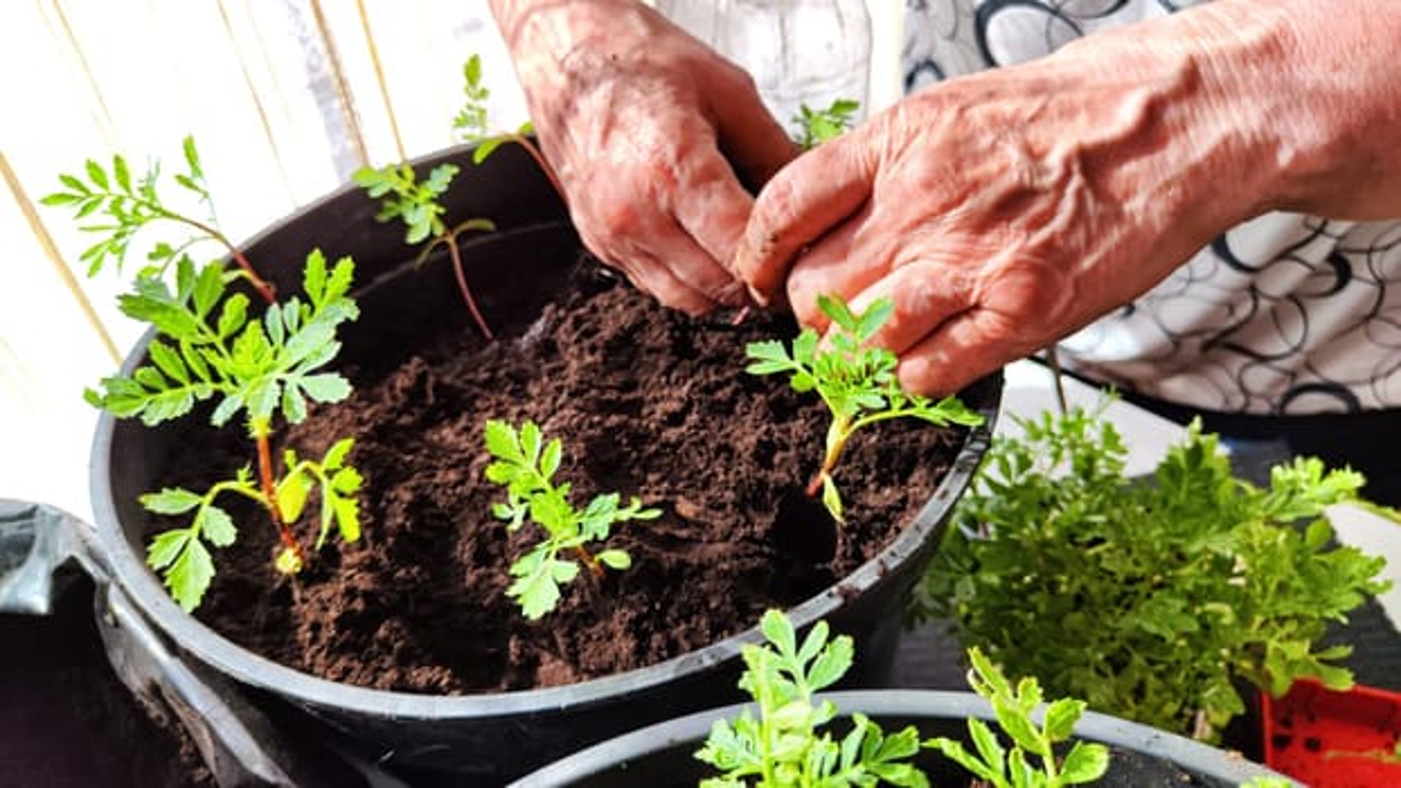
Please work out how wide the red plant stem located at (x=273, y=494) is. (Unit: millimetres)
4 mm
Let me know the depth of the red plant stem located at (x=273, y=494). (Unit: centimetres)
62.1 cm
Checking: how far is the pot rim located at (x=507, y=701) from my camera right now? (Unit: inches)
21.2 in
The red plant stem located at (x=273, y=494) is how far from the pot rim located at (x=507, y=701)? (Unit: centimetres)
14.2 cm
